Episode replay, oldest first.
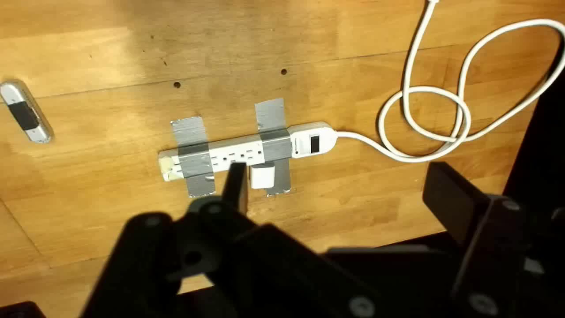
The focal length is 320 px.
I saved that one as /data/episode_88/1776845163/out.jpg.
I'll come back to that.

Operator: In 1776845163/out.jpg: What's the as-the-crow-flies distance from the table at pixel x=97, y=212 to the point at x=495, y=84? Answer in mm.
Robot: 739 mm
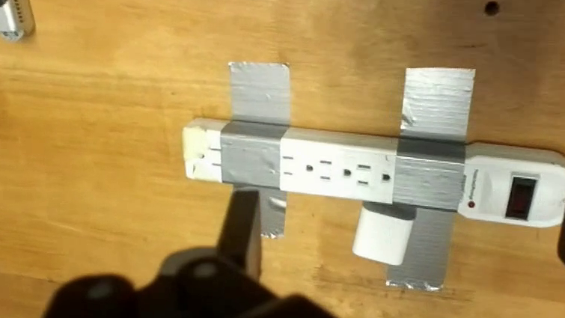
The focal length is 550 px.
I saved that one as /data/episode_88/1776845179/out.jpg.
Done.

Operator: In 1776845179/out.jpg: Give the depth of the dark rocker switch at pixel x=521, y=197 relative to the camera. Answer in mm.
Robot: 362 mm
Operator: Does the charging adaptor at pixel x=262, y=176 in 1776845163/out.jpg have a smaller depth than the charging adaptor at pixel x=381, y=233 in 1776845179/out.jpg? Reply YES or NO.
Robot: NO
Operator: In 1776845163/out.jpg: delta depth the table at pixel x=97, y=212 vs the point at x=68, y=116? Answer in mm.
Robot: 89 mm
